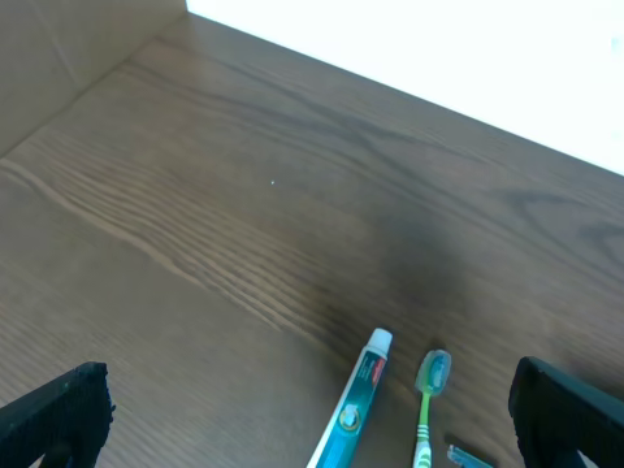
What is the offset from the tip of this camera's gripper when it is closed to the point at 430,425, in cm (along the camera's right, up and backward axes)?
(9.8, -11.9, -24.3)

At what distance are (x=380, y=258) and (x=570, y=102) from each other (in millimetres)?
269

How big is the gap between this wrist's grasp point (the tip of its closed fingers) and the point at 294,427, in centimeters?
26.6

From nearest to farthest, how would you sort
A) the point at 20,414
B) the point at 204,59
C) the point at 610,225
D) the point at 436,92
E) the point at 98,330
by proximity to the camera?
1. the point at 20,414
2. the point at 98,330
3. the point at 610,225
4. the point at 436,92
5. the point at 204,59

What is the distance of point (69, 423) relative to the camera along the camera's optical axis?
0.258 feet

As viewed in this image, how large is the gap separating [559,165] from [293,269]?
334 millimetres

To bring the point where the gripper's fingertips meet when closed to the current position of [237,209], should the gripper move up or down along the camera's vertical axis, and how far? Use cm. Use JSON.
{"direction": "up", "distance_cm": 5.9}

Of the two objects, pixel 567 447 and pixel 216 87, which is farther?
pixel 216 87

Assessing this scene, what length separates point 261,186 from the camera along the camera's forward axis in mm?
457

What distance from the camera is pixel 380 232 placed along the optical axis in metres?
0.432

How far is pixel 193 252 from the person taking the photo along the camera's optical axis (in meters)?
0.412

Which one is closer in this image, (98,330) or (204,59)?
(98,330)

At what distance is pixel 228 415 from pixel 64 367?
147 millimetres

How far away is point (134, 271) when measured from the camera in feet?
1.308

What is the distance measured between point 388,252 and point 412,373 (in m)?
0.118

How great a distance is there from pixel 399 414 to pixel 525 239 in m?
0.223

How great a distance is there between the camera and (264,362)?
35.9 cm

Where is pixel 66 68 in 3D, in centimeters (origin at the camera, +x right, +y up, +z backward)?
(-29.3, 19.8, -49.3)

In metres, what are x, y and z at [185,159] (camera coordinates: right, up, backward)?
(-0.144, 0.085, -0.475)

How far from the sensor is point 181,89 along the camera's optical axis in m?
0.536

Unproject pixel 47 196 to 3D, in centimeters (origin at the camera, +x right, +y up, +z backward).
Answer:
(-28.3, 4.0, -44.1)

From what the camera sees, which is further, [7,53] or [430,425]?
[7,53]

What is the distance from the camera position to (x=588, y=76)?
42.7cm

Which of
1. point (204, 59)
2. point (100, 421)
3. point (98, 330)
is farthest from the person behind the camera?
point (204, 59)

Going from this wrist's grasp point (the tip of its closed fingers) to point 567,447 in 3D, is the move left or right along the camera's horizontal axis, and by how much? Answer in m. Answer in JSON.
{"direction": "right", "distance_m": 0.052}

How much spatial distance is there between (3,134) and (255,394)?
15.83 inches

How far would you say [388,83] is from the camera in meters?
0.551
